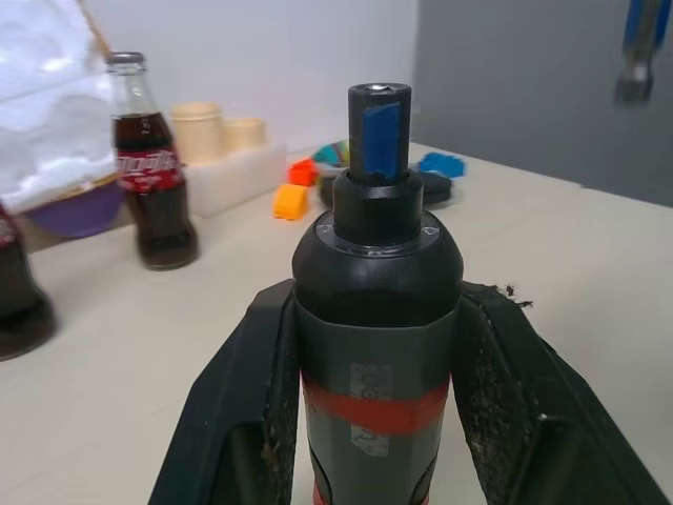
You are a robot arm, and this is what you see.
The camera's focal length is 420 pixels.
> For my depth test, please say which of the point at (529, 368) and the point at (56, 37) is the farther object. Reply in plain English.
Of the point at (529, 368) and the point at (56, 37), the one farther from the camera is the point at (56, 37).
> I'm trying to tell which is farther from the camera, the point at (16, 385) or the point at (591, 192). Reply in plain English.
Of the point at (16, 385) and the point at (591, 192), the more remote from the camera is the point at (591, 192).
> the depth at the point at (343, 207)? Report lengths in centimeters. Reply in plain English.
The distance from the camera to the point at (343, 207) is 8 centimeters.
> Which is further into the scene, the point at (411, 312) or the point at (79, 203)? Reply in plain English.
Between the point at (411, 312) and the point at (79, 203), the greater distance from the camera belongs to the point at (79, 203).
